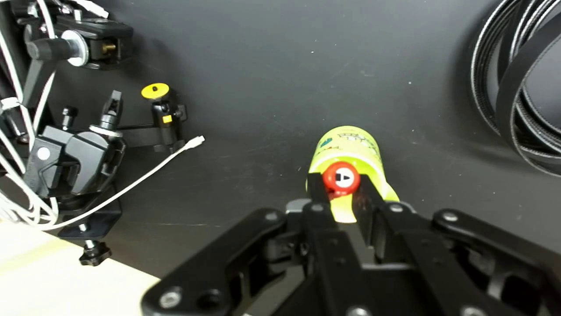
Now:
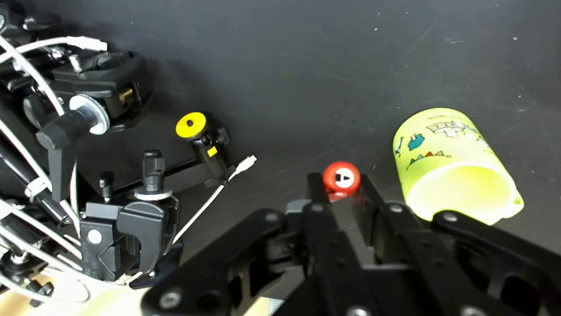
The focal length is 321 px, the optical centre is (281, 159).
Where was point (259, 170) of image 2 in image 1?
[205, 152]
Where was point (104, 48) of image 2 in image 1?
[105, 16]
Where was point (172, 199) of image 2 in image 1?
[120, 143]
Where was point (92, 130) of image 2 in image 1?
[71, 60]
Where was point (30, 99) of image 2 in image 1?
[32, 28]
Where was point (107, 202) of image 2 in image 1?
[64, 130]
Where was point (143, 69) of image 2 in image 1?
[129, 34]
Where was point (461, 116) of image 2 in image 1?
[370, 137]
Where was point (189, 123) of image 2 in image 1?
[154, 88]
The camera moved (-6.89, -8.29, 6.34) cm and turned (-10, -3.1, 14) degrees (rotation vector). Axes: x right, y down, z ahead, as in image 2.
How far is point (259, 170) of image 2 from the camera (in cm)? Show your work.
Same point in image 1: (205, 152)
Lens distortion: small
With the camera's turn undone = (205, 152) rotated by (10, 3.1, -14) degrees = (216, 113)
Disparity in y = 113 − 170 = -57 px
Pixels from centre = 113 − 159 = -46 px
Depth = (focal length × move down − pixels from centre × move ahead) / disparity = (321 × (-8.29) − (-46) × 6.34) / (-57) = (-2661.09 − (-291.64)) / (-57) = -2369.45 / (-57) = 41.6 cm
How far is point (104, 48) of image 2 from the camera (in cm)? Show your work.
Same point in image 1: (105, 16)
Lens distortion: small
With the camera's turn undone = (105, 16) rotated by (10, 3.1, -14) degrees = (76, -1)
Disparity in y = -1 − 48 = -49 px
Pixels from centre = -1 − 159 = -160 px
Depth = (focal length × move down − pixels from centre × move ahead) / disparity = (321 × (-8.29) − (-160) × 6.34) / (-49) = (-2661.09 − (-1014.4)) / (-49) = -1646.69 / (-49) = 33.6 cm
